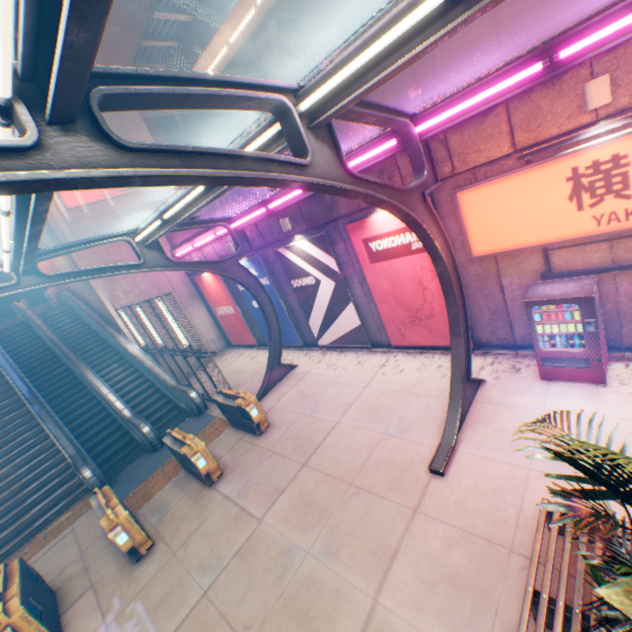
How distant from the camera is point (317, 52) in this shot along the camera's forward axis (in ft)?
90.0

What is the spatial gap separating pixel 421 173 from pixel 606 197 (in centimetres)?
321

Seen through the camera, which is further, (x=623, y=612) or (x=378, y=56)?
(x=378, y=56)

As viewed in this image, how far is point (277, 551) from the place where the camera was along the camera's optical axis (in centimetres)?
609

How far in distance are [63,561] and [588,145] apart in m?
14.9

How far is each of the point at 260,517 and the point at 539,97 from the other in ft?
32.6

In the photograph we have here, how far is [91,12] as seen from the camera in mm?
1558

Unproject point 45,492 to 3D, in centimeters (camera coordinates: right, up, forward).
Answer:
(-910, -594, 1065)

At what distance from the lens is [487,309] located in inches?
324

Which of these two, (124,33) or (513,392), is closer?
(513,392)

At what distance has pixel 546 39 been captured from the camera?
5273mm

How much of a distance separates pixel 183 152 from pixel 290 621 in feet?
21.9

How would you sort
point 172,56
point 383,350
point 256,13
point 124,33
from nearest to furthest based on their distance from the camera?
point 383,350
point 124,33
point 256,13
point 172,56

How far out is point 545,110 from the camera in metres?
5.66

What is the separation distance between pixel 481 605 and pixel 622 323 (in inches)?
240

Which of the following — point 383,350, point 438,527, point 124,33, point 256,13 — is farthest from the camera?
point 256,13

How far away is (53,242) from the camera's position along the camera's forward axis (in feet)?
49.4

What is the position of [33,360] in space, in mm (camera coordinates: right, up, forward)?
(-13493, -2143, 15070)

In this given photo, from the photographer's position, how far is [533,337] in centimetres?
680

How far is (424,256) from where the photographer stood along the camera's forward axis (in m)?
8.38

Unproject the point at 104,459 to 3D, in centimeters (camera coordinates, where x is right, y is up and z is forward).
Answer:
(-801, -543, 1195)

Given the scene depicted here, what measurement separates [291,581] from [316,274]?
27.4 ft
